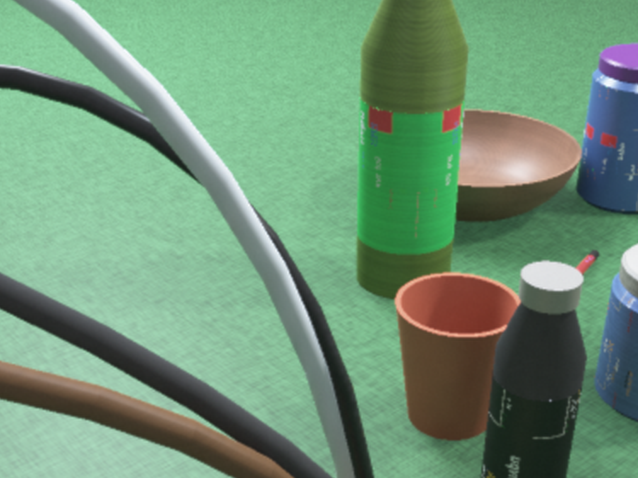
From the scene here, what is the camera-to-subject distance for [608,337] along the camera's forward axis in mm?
609

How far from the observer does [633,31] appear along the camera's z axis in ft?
4.743

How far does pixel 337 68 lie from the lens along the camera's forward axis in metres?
1.289

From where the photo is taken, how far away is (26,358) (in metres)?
0.677

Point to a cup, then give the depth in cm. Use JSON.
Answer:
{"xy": [451, 361], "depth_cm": 55.7}

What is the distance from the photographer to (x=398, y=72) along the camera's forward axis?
67.2 centimetres

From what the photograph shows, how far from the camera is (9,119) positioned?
3.672 feet

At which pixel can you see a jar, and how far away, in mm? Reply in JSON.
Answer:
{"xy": [635, 128], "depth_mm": 847}

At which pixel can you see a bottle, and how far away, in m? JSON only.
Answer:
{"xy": [410, 104], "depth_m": 0.680}

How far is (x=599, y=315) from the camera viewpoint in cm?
72.9

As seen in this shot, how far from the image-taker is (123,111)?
26.0cm
